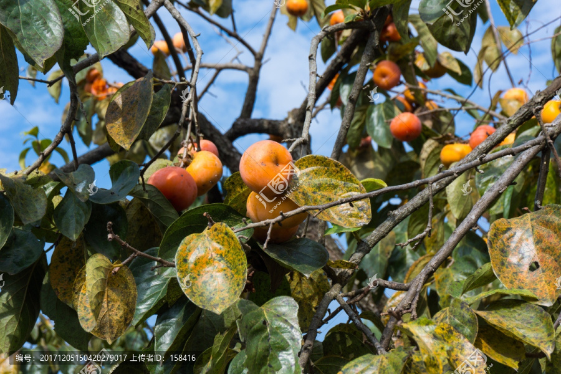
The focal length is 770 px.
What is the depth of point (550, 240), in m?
0.879
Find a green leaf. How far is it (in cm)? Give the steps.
Position in the image: (197, 225)
Edge pixels: (159, 245), (234, 210)
Apparent size = sqrt((234 - 159)^2 + (245 - 210)^2) = 83 px
Physical size ≈ 9.5 cm
Distance from the camera = focal length * physical size / apparent size = 770 * 9.5 / 83 = 88.1 cm
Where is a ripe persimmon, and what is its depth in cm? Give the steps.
Position in the image: (273, 210)
Edge pixels: (245, 204), (305, 217)
Apparent size = sqrt((305 - 245)^2 + (217 - 204)^2) = 61 px
Physical size ≈ 7.0 cm
Distance from the camera = focal length * physical size / apparent size = 770 * 7.0 / 61 = 88.4 cm
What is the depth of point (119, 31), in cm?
91.9
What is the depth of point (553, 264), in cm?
86.7
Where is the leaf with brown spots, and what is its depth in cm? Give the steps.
Position in the image: (212, 267)
Edge pixels: (210, 227), (214, 312)
Apparent size = sqrt((214 - 210)^2 + (312 - 227)^2) = 85 px
Physical size ≈ 8.7 cm
Distance from the camera = focal length * physical size / apparent size = 770 * 8.7 / 85 = 78.8 cm
